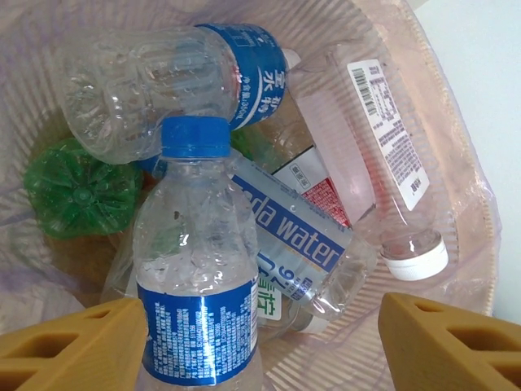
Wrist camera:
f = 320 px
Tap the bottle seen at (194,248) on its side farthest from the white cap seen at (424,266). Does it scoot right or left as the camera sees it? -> Right.
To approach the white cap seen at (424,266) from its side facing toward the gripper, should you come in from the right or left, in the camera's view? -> Left.
